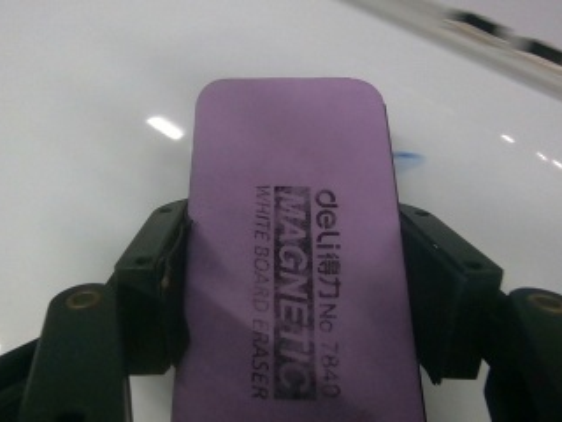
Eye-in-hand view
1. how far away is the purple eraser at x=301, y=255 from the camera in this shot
7.9 centimeters
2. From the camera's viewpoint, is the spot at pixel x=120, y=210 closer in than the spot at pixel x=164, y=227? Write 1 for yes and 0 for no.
0
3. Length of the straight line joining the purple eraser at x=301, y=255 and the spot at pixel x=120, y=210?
6.9 centimeters
